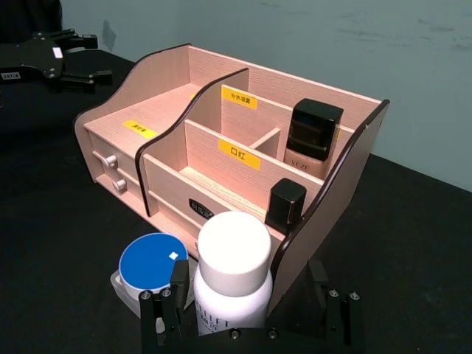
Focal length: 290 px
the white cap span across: 3 cm
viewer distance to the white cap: 14 cm
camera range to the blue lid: 23 cm
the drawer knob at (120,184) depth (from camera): 34 cm
